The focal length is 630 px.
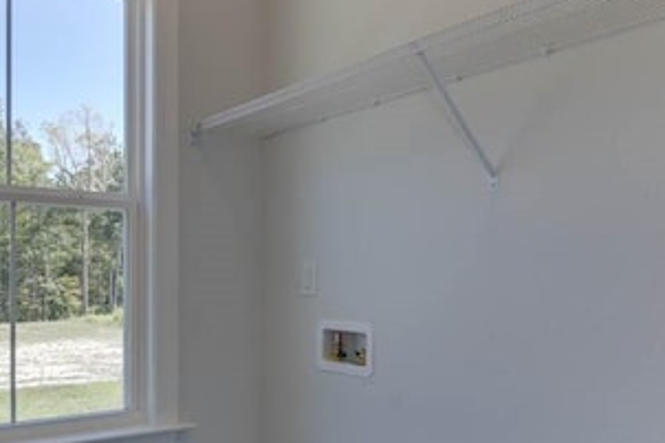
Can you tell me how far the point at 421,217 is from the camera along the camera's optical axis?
186 cm

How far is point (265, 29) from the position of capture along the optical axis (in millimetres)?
2453

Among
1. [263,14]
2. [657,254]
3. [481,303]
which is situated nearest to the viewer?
[657,254]

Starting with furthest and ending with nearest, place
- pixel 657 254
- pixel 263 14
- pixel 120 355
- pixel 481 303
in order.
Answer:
pixel 263 14 → pixel 120 355 → pixel 481 303 → pixel 657 254

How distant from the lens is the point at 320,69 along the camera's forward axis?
222cm

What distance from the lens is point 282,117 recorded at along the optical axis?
2147 millimetres

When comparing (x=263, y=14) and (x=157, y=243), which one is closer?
(x=157, y=243)

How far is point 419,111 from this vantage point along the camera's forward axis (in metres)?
1.89

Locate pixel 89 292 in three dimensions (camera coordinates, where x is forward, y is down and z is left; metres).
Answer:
(1.95, 0.23, 0.80)

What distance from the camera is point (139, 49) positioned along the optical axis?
217 centimetres

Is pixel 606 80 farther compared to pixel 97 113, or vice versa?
pixel 97 113

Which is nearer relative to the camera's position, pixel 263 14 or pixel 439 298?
pixel 439 298

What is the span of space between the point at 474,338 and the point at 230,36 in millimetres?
1394

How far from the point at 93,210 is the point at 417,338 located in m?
1.10

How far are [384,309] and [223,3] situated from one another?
1258 mm

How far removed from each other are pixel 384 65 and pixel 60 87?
1027 mm

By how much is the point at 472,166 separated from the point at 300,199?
2.25 ft

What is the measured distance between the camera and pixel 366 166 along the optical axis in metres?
2.03

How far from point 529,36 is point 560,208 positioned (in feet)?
1.28

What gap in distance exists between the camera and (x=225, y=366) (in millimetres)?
2216

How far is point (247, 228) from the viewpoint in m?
2.34

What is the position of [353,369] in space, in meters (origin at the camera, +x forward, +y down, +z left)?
(2.00, 0.48, -0.06)

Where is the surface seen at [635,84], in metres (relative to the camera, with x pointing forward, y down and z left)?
(1.49, -0.27, -0.62)
